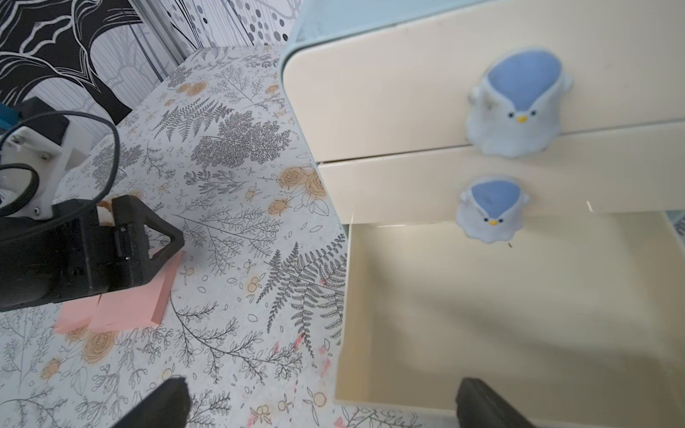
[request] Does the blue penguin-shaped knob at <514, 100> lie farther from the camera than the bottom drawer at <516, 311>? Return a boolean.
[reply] False
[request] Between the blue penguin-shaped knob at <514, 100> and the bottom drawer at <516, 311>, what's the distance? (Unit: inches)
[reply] Taking depth into account, the blue penguin-shaped knob at <514, 100> and the bottom drawer at <516, 311> are 6 inches apart.
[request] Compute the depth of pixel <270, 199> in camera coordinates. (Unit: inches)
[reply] The distance between the lens and pixel <270, 199> is 12 inches.
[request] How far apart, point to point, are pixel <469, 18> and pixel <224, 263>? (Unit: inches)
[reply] Between pixel <469, 18> and pixel <224, 263>, the distance is 10 inches.
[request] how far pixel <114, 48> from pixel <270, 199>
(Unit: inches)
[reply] The distance of pixel <114, 48> from pixel <270, 199> is about 21 inches.
